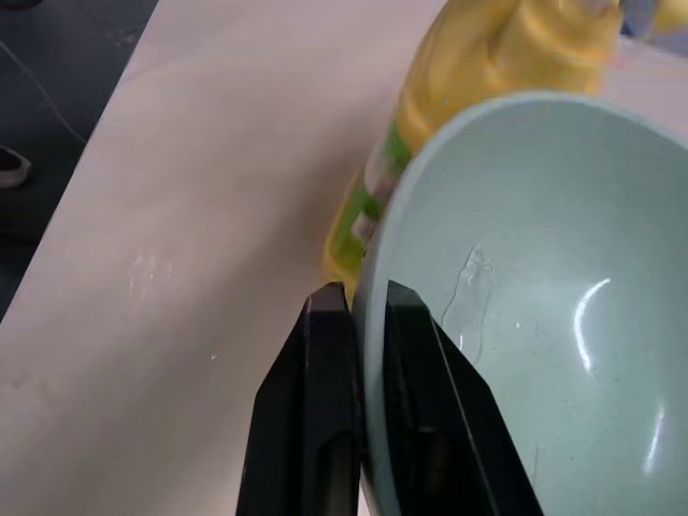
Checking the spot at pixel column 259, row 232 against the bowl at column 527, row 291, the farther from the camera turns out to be the spot at pixel column 259, row 232.
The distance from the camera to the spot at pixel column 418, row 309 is 0.074 meters.
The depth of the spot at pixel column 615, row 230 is 0.137 meters.
